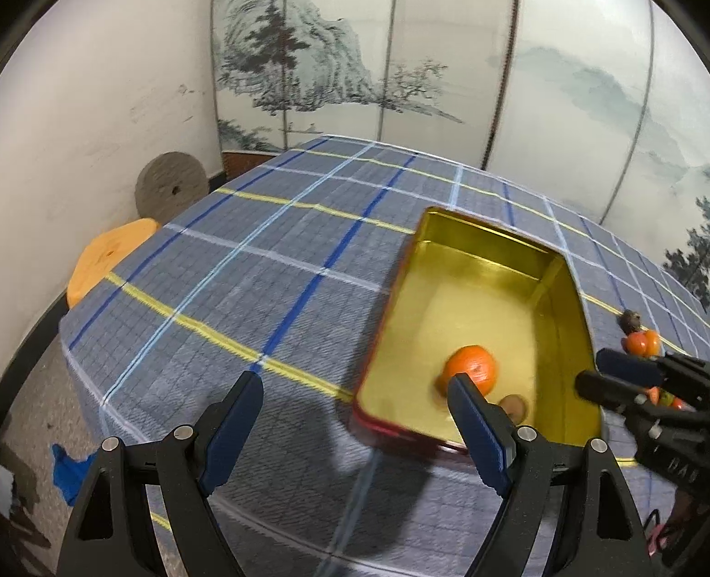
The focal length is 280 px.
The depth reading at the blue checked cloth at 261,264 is 0.276m.
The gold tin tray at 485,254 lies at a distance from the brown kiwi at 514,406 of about 0.182m.
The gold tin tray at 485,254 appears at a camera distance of 0.300m.
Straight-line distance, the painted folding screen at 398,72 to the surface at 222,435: 1.197m.
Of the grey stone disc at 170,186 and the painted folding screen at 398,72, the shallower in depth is the painted folding screen.
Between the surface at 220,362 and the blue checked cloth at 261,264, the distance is 0.116m.
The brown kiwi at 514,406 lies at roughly 0.173m from the camera.
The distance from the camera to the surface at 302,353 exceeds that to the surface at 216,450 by 0.143m.
